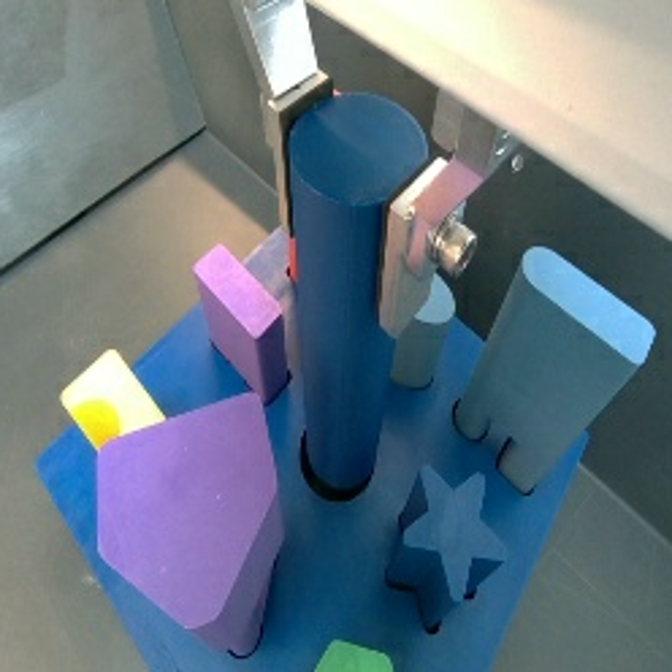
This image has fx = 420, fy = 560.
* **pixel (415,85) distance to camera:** 27.7 centimeters
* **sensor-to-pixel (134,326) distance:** 33.2 centimeters
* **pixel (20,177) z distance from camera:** 35.3 centimeters
